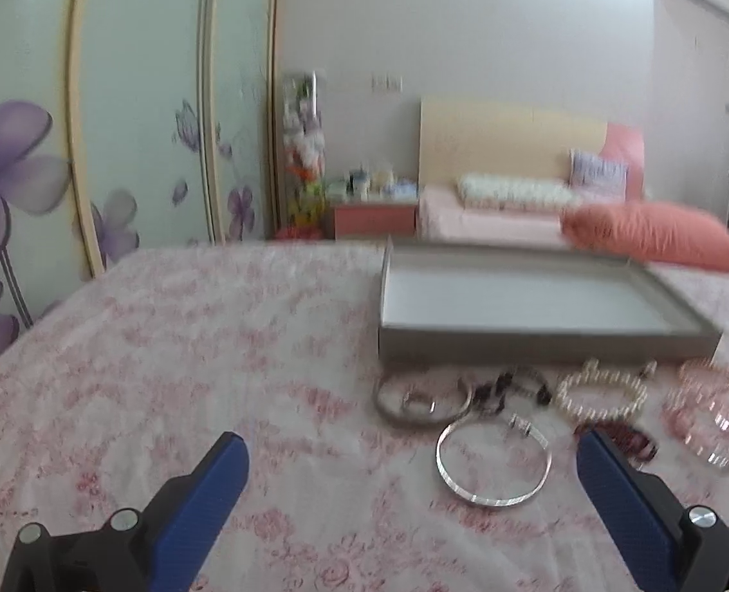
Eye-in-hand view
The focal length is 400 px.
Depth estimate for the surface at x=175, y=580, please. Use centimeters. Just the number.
5.8
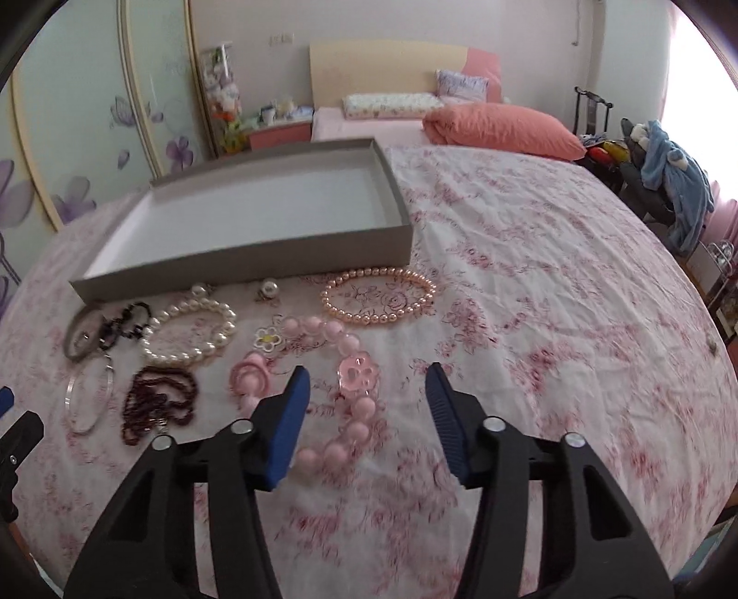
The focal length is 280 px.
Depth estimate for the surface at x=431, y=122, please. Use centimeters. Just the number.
126.3
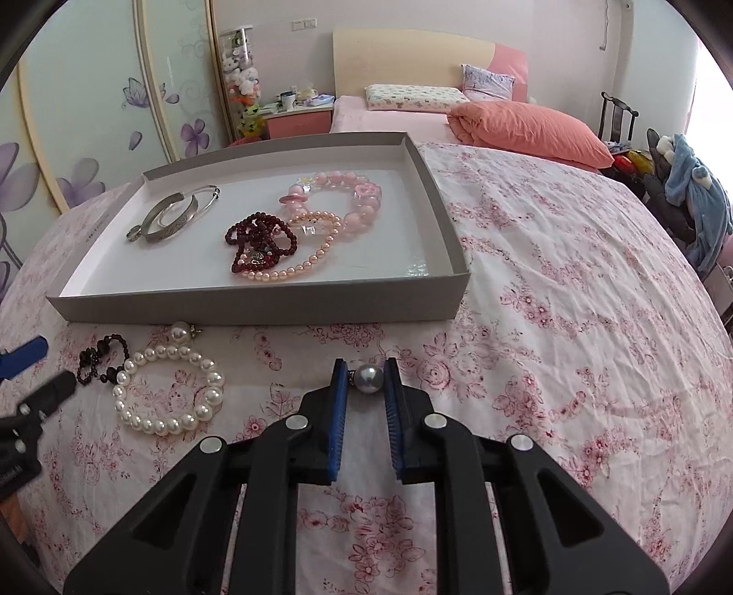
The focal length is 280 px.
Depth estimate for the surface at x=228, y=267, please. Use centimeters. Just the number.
17.7
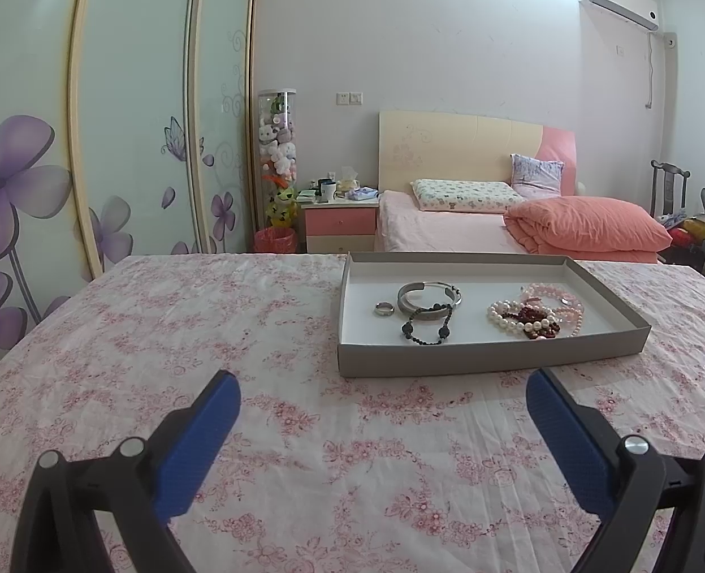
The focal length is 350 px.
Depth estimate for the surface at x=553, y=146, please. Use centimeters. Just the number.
208.9
